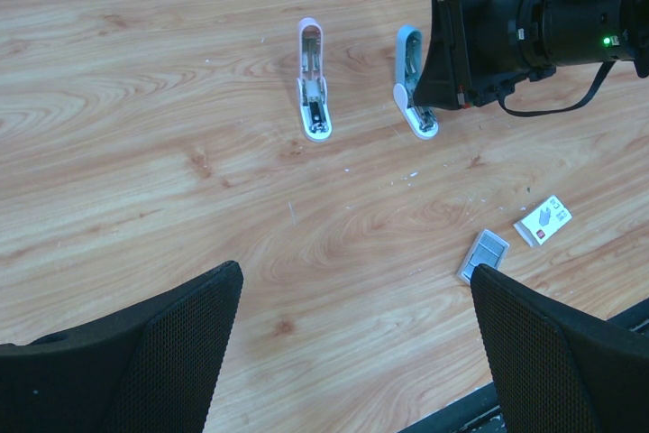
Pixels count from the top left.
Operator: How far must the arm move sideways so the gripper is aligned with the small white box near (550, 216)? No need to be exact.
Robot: right by 198 millimetres
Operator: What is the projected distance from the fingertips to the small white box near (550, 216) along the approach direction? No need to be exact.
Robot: about 182 millimetres
